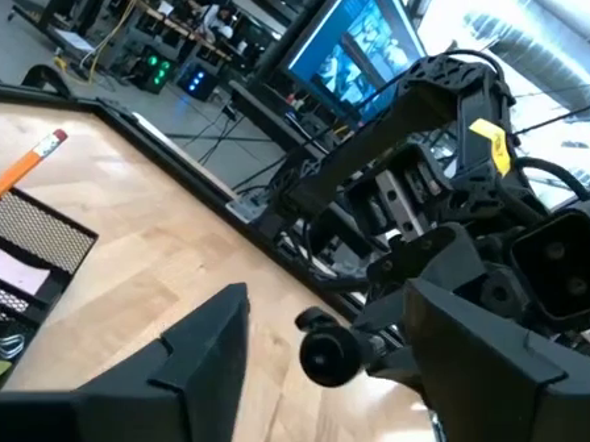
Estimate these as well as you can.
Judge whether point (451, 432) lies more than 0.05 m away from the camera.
Yes
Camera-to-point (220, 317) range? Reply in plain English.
That's 0.083 m.
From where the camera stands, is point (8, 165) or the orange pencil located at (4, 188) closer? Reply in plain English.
The orange pencil located at (4, 188) is in front.
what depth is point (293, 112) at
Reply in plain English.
1.389 m.
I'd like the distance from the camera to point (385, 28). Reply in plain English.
I'd say 1.429 m.
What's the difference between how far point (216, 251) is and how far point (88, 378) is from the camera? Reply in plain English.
About 0.316 m.
